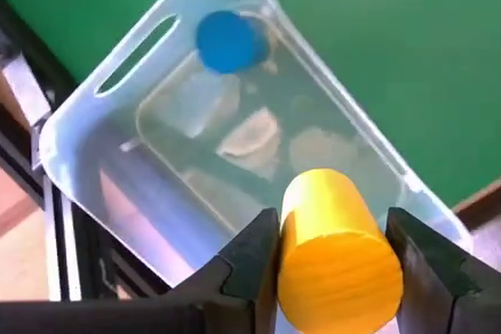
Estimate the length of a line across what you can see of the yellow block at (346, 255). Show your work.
Actual size ~ 2.5 cm
Endpoints: (281, 255), (395, 255)
Size in the image = 395 - 281 = 114 px
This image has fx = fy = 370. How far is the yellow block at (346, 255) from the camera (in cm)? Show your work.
Distance from the camera = focal length * actual size / size in the image = 370 * 2.5 / 114 = 8.1 cm
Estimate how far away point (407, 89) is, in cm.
24.3
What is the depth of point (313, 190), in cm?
11.1
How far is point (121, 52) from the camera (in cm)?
16.9
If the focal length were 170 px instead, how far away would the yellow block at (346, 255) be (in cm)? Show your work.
Distance from the camera = focal length * actual size / size in the image = 170 * 2.5 / 114 = 3.7 cm
